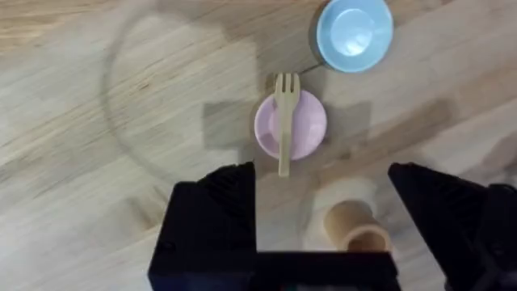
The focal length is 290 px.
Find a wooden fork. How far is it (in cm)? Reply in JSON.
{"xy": [284, 121], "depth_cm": 31.2}
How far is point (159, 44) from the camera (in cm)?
29.3
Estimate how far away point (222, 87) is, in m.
0.311
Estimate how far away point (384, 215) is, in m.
0.375
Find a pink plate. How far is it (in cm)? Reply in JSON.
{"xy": [308, 128], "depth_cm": 32.7}
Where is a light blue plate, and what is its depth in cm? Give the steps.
Pixel: (355, 32)
Edges: (315, 36), (392, 36)
Apparent span = 392 - 315 = 77 px
Actual span ≈ 7.9 cm
Depth = focal length * actual span / apparent span = 290 * 7.9 / 77 = 29.8 cm
